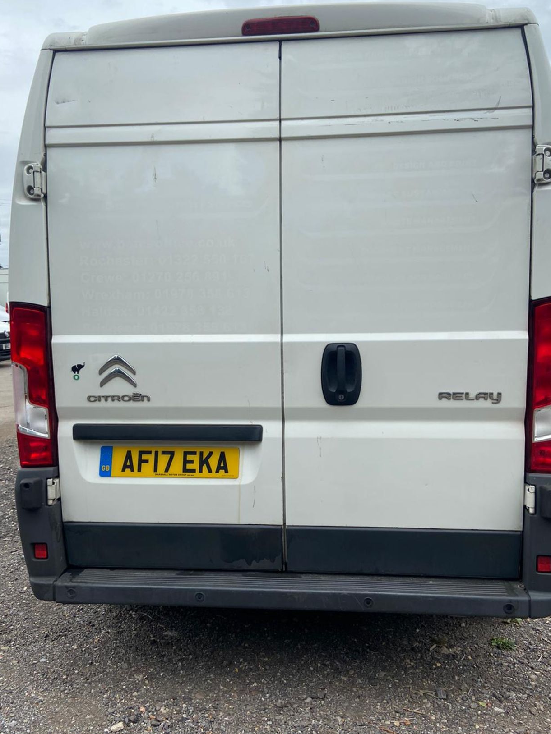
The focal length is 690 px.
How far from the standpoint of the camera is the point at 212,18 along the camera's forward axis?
294cm

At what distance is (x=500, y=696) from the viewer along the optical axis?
3020 mm

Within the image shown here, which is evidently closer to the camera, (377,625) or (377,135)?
(377,135)

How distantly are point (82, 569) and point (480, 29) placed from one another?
2856 millimetres

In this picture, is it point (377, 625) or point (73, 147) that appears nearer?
point (73, 147)

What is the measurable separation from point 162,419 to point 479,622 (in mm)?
2098

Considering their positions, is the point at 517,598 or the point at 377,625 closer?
the point at 517,598

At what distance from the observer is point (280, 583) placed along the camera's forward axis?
2.94 metres

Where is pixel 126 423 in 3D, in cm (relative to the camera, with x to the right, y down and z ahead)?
(-65, 25, 302)

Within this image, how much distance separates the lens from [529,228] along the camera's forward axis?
108 inches

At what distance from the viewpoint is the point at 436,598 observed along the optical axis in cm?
281

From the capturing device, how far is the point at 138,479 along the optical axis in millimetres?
3052

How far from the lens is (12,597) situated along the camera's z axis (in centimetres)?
415

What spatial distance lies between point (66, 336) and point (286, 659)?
186 centimetres

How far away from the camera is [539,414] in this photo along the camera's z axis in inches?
109

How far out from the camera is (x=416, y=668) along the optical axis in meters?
3.24

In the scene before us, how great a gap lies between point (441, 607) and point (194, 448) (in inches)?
48.4

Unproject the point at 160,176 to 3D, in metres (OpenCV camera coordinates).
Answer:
(-0.48, -0.80, 2.92)

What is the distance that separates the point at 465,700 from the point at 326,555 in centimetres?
89

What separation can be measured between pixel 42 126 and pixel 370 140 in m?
1.39

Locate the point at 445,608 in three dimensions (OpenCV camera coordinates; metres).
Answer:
(0.69, 0.99, 2.80)
